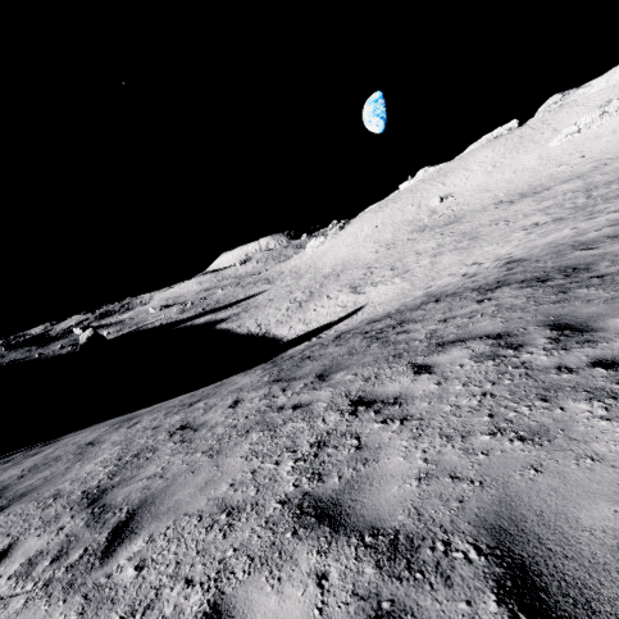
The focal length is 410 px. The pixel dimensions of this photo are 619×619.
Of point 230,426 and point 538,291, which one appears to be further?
point 538,291

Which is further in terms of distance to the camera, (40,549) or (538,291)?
(538,291)

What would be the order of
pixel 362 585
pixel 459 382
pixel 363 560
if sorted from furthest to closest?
pixel 459 382 > pixel 363 560 > pixel 362 585

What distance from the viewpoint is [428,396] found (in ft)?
15.6

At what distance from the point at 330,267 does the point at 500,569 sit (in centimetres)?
7286

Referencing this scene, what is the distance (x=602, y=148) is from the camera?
48.8 m

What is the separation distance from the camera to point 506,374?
4545 millimetres

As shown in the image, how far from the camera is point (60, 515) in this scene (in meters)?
5.61

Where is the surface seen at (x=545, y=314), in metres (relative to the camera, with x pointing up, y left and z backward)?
(-0.08, -3.59, -6.10)

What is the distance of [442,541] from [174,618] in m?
1.92

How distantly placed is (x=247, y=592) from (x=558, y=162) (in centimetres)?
6555

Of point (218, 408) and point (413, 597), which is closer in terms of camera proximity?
point (413, 597)

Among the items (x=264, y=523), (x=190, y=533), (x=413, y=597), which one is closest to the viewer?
(x=413, y=597)

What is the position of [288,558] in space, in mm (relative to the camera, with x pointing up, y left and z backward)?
(-1804, 144, -2971)

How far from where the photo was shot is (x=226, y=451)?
18.7 ft

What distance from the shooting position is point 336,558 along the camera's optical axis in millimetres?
2776

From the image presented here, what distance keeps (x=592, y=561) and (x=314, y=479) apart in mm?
2383

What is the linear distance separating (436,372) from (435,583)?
338cm

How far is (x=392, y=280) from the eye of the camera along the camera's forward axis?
138 ft

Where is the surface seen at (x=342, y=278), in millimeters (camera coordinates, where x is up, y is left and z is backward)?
(4152, -4634, -55819)

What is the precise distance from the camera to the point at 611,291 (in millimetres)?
6008

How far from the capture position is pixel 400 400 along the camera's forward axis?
499 centimetres

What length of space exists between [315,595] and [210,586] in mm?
937
